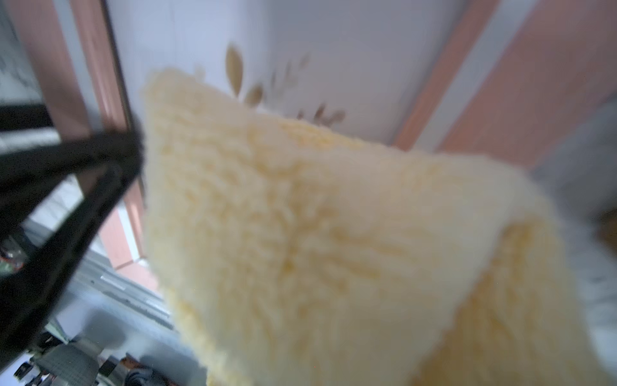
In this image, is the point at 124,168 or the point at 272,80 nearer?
the point at 272,80

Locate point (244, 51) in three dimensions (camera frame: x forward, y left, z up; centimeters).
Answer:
(7.3, 1.9, 4.3)

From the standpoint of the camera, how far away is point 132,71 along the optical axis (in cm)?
8.7

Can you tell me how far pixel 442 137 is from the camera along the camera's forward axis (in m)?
0.069

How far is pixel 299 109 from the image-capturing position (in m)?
0.078

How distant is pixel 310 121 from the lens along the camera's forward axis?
79 millimetres

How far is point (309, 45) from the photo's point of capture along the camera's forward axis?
0.067 metres

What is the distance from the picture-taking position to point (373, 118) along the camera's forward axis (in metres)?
0.073

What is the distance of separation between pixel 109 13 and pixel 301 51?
0.238ft

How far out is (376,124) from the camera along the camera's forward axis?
73mm

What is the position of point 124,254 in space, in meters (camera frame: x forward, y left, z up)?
(0.141, 0.116, -0.040)

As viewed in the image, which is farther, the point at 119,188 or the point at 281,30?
the point at 119,188

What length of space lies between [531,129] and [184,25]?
0.111m

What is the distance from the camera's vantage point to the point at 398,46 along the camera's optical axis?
0.198 ft

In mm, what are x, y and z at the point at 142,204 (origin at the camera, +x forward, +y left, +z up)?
(115, 84, -8)

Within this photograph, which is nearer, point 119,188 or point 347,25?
point 347,25

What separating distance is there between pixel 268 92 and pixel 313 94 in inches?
0.65

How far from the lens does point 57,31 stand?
0.260ft

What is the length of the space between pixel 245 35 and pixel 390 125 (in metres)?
0.055

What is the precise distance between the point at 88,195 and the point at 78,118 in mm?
43

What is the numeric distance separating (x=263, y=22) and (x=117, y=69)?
0.215 ft
